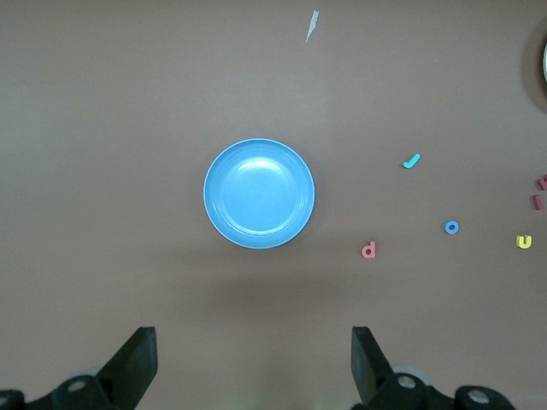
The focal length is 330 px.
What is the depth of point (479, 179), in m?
0.611
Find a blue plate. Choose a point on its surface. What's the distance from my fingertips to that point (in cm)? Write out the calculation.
Where the fingertips would meet: at (255, 333), depth ≈ 16.4 cm
Blue plate: at (259, 190), depth ≈ 60.8 cm
Ahead = object depth - fingertip depth = 60.8 - 16.4 = 44.4 cm
Right of the fingertips ≈ -2.0 cm
Down from the fingertips ≈ -9.7 cm
Distance = √(ahead² + right² + down²) = √(44.4² + (-2.0)² + (-9.7)²) = 45.5 cm
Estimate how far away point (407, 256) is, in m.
0.631
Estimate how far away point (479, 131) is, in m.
0.599
